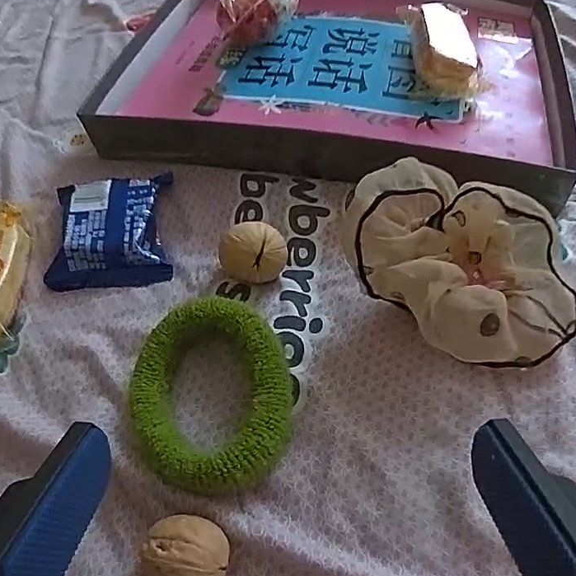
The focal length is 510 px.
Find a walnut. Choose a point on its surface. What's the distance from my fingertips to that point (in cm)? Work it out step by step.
Where the fingertips would meet: pixel (298, 427), depth ≈ 12.9 cm
Walnut: pixel (252, 252), depth ≈ 23.3 cm
Forward = object depth - fingertip depth = 23.3 - 12.9 = 10.4 cm
Right of the fingertips ≈ -2.0 cm
Down from the fingertips ≈ -5.3 cm
Total distance = √(forward² + right² + down²) = √(10.4² + (-2.0)² + (-5.3)²) = 11.8 cm
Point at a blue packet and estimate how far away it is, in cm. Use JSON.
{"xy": [110, 233], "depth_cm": 25.4}
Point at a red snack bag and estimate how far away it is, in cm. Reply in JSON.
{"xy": [256, 7], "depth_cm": 31.8}
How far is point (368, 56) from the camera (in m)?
0.341
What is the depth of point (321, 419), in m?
0.201
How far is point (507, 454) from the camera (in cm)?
9.9
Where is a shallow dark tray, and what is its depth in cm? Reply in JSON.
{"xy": [561, 75], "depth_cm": 28.5}
